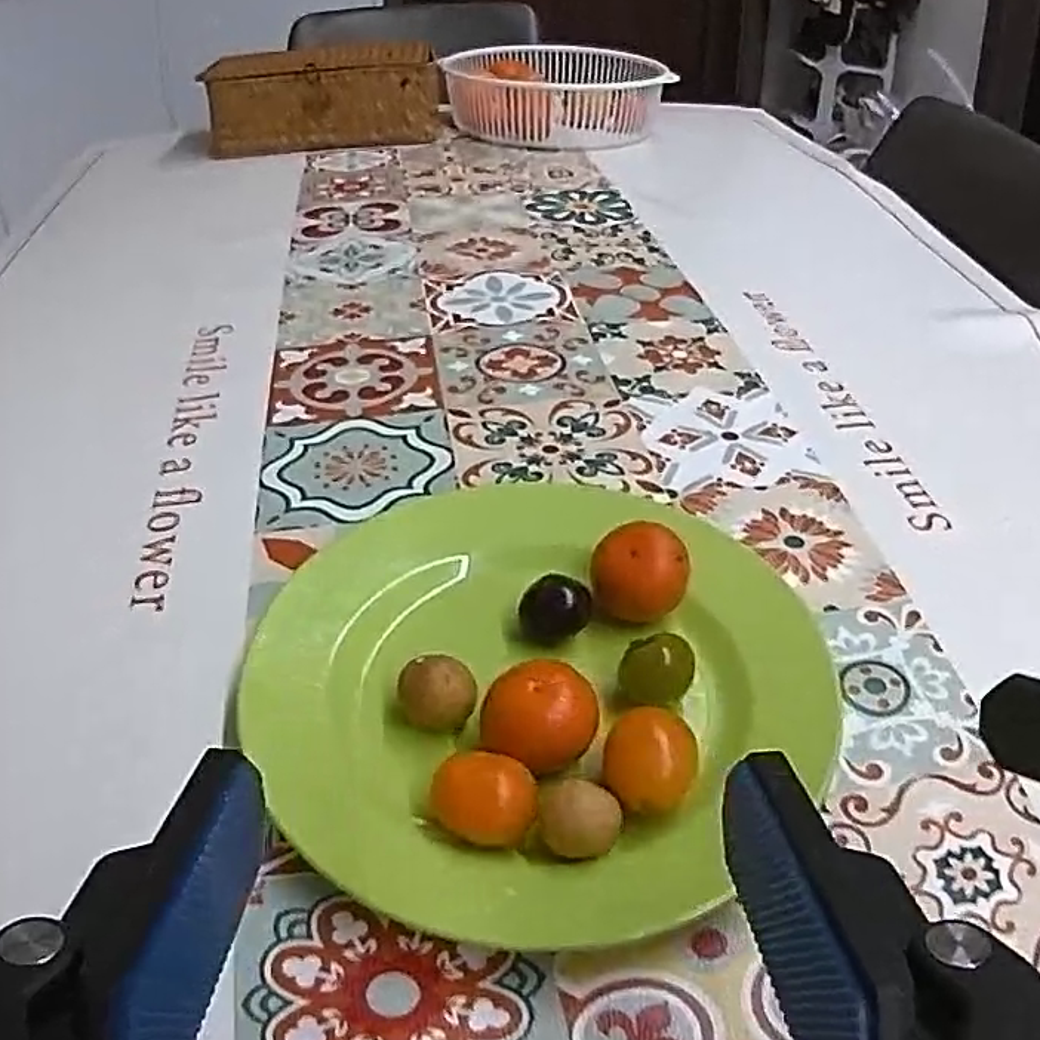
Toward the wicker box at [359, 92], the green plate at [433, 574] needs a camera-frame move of 4.7 inches left, 19.3 inches up and 20.0 inches forward.
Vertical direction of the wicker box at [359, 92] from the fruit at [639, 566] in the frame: up
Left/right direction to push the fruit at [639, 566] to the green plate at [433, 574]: left.
